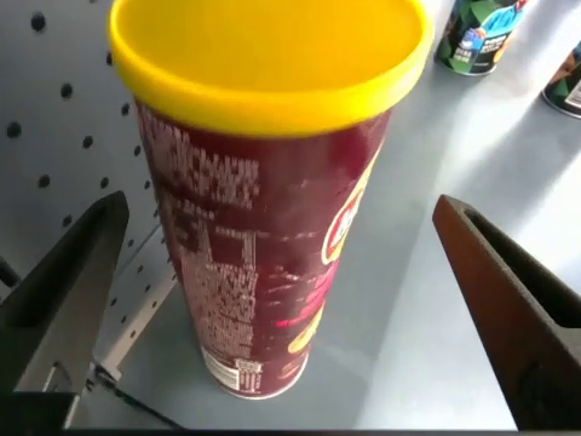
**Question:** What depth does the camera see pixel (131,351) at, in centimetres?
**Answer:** That's 23.9cm.

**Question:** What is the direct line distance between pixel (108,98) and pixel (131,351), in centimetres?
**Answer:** Estimated: 15.5cm.

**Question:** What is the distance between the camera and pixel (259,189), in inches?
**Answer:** Depth: 3.4in.

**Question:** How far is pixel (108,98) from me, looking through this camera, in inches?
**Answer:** Approximately 6.4in.

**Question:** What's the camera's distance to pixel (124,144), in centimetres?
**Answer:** The depth is 18.2cm.

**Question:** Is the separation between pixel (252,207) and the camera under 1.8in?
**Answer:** no

